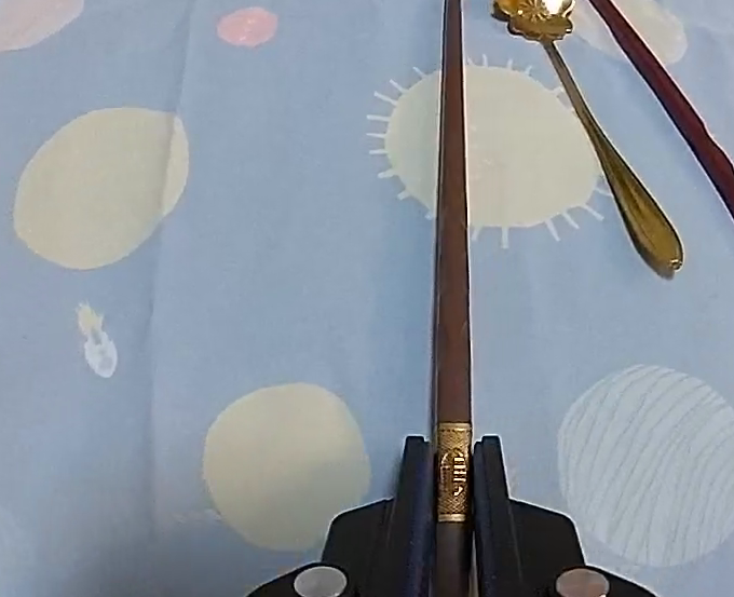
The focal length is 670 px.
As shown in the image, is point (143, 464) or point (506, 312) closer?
point (143, 464)

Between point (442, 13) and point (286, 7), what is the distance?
0.052 meters

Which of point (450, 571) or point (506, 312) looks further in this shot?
point (506, 312)

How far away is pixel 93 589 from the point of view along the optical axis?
0.115 m

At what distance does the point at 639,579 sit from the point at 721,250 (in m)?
0.092

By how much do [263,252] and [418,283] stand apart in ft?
0.122

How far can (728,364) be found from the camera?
5.64 inches

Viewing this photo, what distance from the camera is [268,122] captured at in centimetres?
17.8

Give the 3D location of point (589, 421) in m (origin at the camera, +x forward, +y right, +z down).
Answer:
(0.136, 0.048, 0.027)

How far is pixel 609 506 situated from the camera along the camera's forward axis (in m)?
0.126

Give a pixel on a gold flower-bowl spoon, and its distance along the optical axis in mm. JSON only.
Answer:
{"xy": [584, 111], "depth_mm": 185}

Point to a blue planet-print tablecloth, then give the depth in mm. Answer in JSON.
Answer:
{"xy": [17, 228], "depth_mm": 158}

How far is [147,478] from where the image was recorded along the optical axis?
0.420 feet

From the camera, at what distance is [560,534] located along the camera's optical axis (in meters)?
0.087

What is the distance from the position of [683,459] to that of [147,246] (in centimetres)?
13.4

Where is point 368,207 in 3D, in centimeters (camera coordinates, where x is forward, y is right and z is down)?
(16.4, 0.0, -2.2)

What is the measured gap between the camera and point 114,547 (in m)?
0.120

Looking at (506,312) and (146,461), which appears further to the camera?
(506,312)

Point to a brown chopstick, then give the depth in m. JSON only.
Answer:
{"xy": [452, 185], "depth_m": 0.164}

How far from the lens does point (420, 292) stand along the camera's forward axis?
15.2 centimetres
